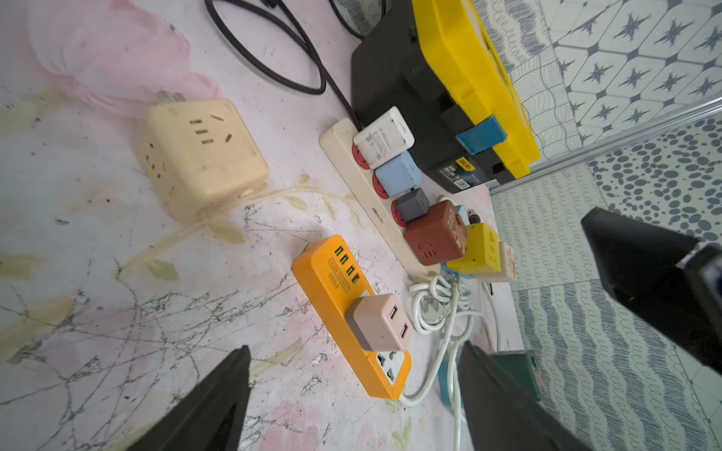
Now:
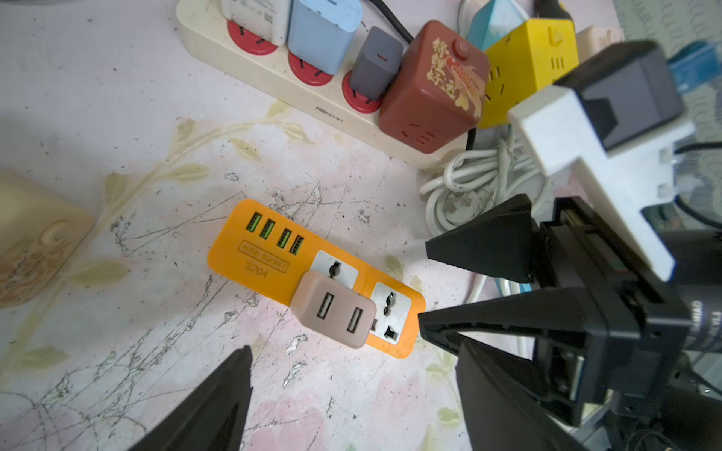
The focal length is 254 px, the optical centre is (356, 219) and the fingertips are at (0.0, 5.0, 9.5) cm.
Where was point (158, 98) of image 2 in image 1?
[297, 154]
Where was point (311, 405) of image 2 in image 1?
[314, 423]
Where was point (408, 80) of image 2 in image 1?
[437, 219]
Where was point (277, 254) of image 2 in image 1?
[345, 277]
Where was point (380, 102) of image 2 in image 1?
[407, 223]
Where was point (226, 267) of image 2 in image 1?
[318, 269]
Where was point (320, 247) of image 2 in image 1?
[366, 287]
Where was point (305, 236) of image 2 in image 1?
[360, 276]
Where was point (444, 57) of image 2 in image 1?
[453, 218]
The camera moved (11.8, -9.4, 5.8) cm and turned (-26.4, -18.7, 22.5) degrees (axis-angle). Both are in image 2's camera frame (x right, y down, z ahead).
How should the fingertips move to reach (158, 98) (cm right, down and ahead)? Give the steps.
Match in image 1: (297, 154)
Lens distortion: small
Without the rotation = (297, 154) rotated by (26.4, 18.7, -22.5) degrees = (326, 29)
Parallax in x = 326 - 158 = 168 px
Pixels from centre = 326 - 356 = -30 px
Depth = (focal length · move right - pixels from centre · move ahead) / parallax = (254 · 11.8 - (-30) · 5.8) / 168 = (2997.2 - (-174)) / 168 = 3171.2 / 168 = 18.9 cm
Right of the camera ≈ -14.8 cm
Down from the camera ≈ -8.5 cm
Offset = (right, down, depth) - fingertips = (-14.8, -8.5, 18.9) - (0.0, 5.0, 9.5) = (-14.8, -13.5, 9.4) cm
Would the fingertips close on that exact spot? no
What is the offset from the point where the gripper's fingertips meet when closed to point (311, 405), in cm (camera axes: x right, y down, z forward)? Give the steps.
Match in image 1: (314, 423)
Lens distortion: small
Without the rotation = (314, 423) rotated by (26.4, 18.7, -22.5) degrees = (444, 266)
Parallax in y = 266 - 405 = -139 px
Pixels from centre = 266 - 219 = 47 px
Depth = (focal length · move down - pixels from centre · move ahead) / parallax = (254 · (-9.4) - 47 · 5.8) / (-139) = (-2387.6 - 272.6) / (-139) = -2660.2 / (-139) = 19.1 cm
Right of the camera ≈ -3.3 cm
Down from the camera ≈ 13.2 cm
Offset = (right, down, depth) - fingertips = (-3.3, 13.2, 19.1) - (0.0, 5.0, 9.5) = (-3.3, 8.2, 9.6) cm
Would the fingertips close on that exact spot? no
